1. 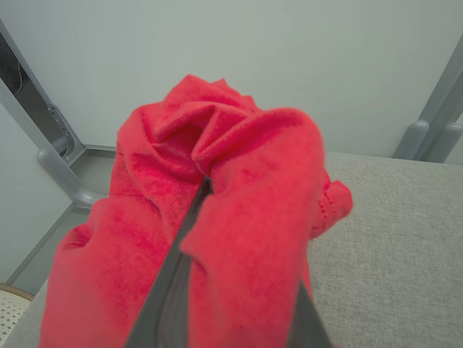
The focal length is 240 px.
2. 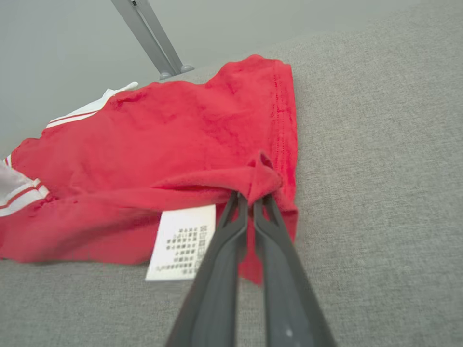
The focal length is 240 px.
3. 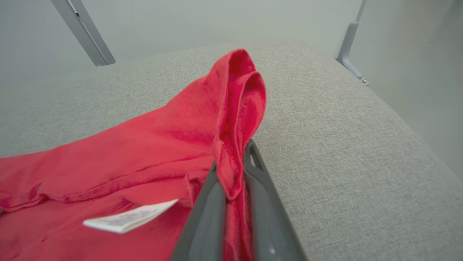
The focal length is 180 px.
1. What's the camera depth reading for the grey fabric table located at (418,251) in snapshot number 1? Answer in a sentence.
Looking through the camera, the grey fabric table located at (418,251) in snapshot number 1 is about 18.6 cm away.
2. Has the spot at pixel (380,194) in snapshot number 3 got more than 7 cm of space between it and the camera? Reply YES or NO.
YES.
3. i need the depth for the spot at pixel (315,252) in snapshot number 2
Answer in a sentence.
Seen from the camera, the spot at pixel (315,252) in snapshot number 2 lies at a depth of 15.2 cm.
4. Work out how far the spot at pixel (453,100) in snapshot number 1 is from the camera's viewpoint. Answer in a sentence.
The camera is separated from the spot at pixel (453,100) in snapshot number 1 by 45.4 cm.
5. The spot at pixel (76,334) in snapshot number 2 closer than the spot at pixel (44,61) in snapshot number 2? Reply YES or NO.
YES.
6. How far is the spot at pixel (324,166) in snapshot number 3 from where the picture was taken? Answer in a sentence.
The image puts the spot at pixel (324,166) in snapshot number 3 at a depth of 17.5 cm.
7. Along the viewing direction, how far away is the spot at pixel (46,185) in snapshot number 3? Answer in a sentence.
Looking through the camera, the spot at pixel (46,185) in snapshot number 3 is about 15.3 cm away.
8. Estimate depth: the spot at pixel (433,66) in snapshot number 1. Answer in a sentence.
The spot at pixel (433,66) in snapshot number 1 has a depth from the camera of 41.9 cm.
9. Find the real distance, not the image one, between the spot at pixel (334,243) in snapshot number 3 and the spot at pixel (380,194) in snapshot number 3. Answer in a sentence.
The spot at pixel (334,243) in snapshot number 3 and the spot at pixel (380,194) in snapshot number 3 are 6.5 cm apart.
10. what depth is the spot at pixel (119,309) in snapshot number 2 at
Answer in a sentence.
The distance between the lens and the spot at pixel (119,309) in snapshot number 2 is 17.5 cm.
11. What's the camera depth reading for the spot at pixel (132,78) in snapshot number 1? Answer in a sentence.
The distance from the camera to the spot at pixel (132,78) in snapshot number 1 is 56.3 cm.
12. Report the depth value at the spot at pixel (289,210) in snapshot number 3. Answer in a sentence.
The spot at pixel (289,210) in snapshot number 3 sits 15.0 cm from the camera.
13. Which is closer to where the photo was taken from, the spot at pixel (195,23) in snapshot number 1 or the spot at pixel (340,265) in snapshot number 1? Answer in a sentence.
For the spot at pixel (195,23) in snapshot number 1 versus the spot at pixel (340,265) in snapshot number 1, closer to the camera is the spot at pixel (340,265) in snapshot number 1.
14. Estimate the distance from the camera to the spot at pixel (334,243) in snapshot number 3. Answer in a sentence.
The distance between the lens and the spot at pixel (334,243) in snapshot number 3 is 13.6 cm.
